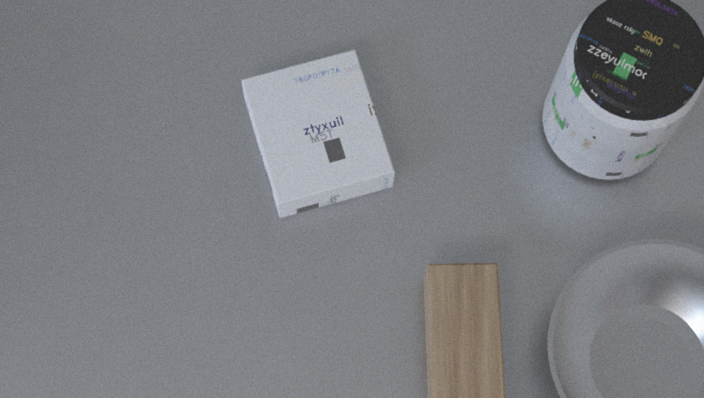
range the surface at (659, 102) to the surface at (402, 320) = 19.6 cm
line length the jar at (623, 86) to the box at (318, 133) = 18.2 cm
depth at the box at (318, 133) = 81.6 cm
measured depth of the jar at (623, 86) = 74.1 cm
